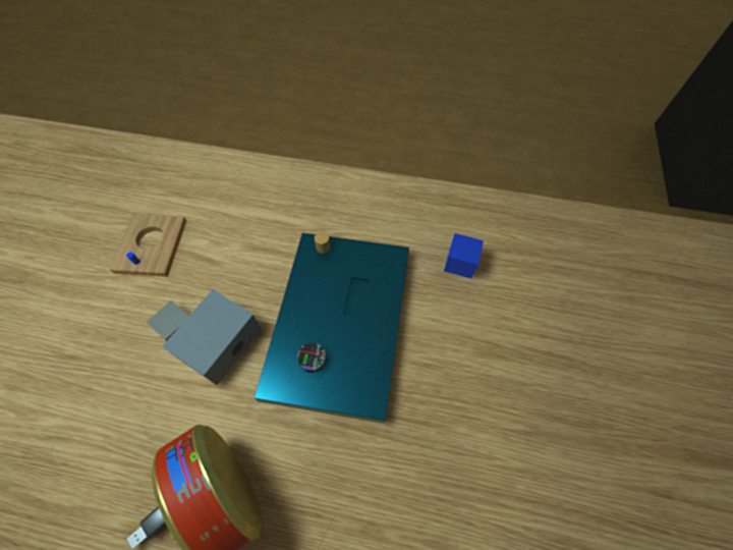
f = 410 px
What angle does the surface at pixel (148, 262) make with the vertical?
90°.

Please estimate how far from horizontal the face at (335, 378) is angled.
0°.

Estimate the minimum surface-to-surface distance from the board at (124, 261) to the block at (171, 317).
36 millimetres.

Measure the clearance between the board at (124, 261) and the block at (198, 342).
67 millimetres.

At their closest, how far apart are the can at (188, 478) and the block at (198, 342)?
40 millimetres.

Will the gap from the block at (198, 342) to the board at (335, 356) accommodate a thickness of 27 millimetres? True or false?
False.

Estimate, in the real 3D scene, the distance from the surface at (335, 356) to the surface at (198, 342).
113 millimetres.

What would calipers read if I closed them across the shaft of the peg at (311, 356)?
23 millimetres.

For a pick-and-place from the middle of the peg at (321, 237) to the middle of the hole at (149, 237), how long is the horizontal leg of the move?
178 millimetres.

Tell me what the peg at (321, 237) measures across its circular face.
13 millimetres.

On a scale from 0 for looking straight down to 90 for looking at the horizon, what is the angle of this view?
28°.

